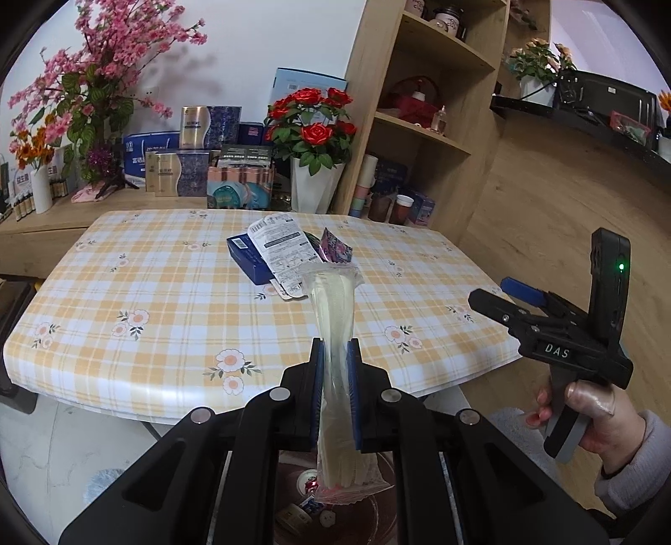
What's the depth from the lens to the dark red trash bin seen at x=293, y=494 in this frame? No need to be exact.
44 cm.
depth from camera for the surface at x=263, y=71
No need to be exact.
74 cm.
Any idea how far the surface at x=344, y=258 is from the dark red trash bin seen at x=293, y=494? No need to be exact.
58 cm.
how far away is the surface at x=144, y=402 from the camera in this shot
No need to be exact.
23 cm.
